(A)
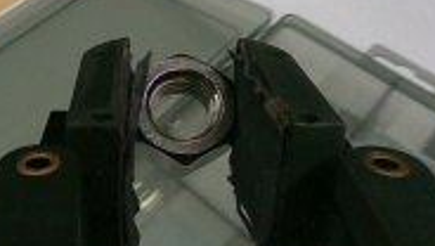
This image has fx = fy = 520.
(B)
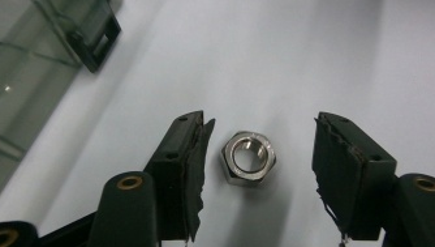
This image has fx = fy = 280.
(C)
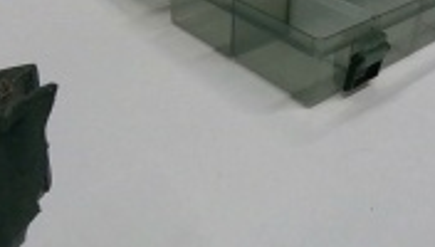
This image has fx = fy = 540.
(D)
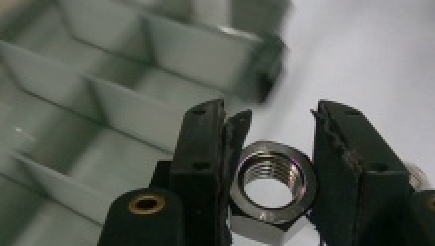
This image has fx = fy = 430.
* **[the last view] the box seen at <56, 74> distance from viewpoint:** 8.6 inches
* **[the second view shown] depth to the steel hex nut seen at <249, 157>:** 4.9 inches
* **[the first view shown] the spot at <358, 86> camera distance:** 10.7 inches
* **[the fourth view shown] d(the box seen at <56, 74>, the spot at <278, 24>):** 4.6 inches
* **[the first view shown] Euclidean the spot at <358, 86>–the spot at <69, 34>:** 6.6 inches
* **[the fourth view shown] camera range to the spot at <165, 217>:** 2.7 inches
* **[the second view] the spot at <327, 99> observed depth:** 5.5 inches
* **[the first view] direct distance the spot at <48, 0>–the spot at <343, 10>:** 7.6 inches
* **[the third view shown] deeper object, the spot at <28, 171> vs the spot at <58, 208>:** The spot at <58, 208>
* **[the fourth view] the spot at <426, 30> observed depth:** 10.6 inches
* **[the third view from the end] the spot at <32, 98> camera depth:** 4.5 inches
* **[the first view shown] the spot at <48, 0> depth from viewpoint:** 12.5 inches
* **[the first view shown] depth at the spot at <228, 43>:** 11.9 inches
